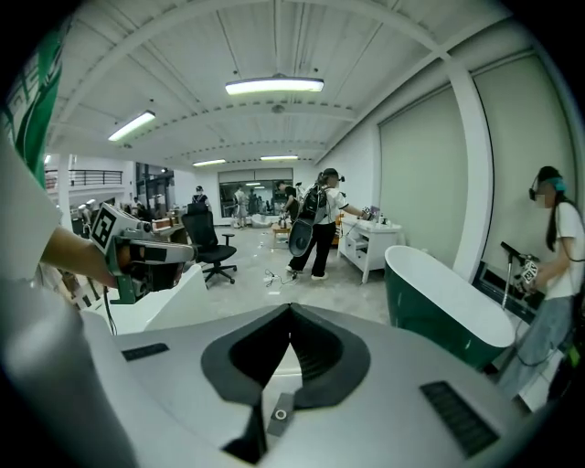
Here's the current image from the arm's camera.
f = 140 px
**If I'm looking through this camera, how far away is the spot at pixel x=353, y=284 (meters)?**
1.749 meters.

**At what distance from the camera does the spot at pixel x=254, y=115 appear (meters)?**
1.921 meters.

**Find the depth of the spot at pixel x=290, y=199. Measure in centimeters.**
281.6 centimeters.

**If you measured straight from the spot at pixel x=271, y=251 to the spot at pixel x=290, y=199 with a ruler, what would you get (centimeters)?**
118.9 centimeters.

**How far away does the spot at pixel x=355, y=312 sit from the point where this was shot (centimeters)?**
127.8 centimeters.

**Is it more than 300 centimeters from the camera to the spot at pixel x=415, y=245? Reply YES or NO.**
NO.

